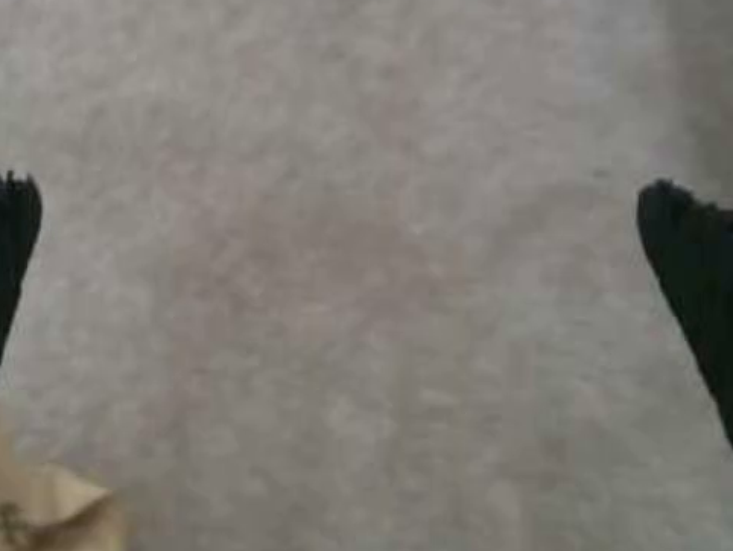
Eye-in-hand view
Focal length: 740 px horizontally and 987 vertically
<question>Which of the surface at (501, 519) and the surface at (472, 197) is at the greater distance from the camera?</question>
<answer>My answer is the surface at (472, 197).</answer>
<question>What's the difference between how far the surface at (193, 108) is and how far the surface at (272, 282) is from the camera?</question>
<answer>The surface at (193, 108) sits 5.2 cm further back.</answer>
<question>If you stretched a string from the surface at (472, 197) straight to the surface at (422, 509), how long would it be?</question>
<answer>~13.0 cm</answer>
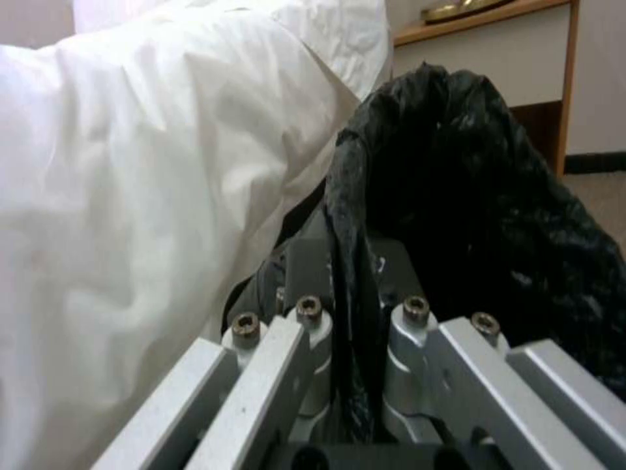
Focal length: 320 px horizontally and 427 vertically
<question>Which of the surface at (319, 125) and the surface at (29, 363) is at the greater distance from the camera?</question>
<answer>My answer is the surface at (319, 125).</answer>
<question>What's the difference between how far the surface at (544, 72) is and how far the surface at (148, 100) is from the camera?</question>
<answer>The surface at (544, 72) sits 40.5 cm further back.</answer>
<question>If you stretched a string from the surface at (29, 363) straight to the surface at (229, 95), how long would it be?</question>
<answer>~25.9 cm</answer>
